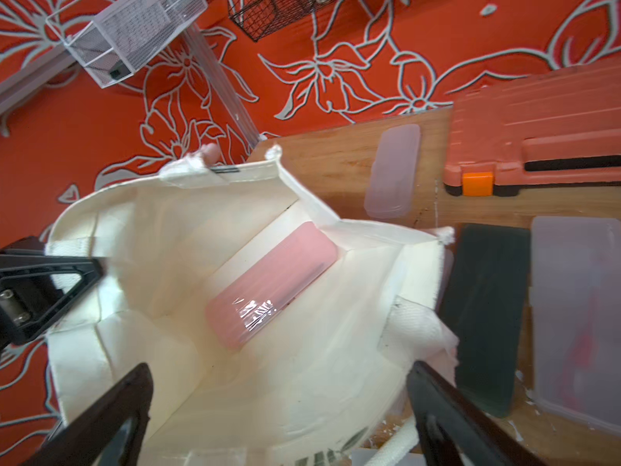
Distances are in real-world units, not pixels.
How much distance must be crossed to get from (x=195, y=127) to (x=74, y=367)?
25.68 inches

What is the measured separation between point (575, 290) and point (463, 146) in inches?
8.54

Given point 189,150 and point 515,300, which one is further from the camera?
point 189,150

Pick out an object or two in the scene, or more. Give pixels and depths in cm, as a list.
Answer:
- pink rectangular pencil case [271, 282]: 35.7 cm

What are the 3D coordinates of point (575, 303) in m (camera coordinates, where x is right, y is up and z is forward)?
(0.261, -0.065, 0.293)

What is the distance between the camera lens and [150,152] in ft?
1.96

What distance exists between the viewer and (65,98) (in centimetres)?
45.4

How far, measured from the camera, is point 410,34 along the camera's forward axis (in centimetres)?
54.6

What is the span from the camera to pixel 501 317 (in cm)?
29.7

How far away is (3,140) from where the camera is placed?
15.31 inches

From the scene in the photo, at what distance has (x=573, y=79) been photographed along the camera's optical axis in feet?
1.32

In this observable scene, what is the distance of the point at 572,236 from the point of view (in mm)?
318

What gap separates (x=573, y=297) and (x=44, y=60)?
83.3cm

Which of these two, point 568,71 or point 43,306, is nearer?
point 43,306

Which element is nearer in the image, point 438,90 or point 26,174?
point 26,174

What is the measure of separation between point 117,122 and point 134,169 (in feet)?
0.32

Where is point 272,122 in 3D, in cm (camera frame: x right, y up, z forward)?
(-12.8, 33.4, 83.2)

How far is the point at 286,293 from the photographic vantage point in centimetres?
34.6
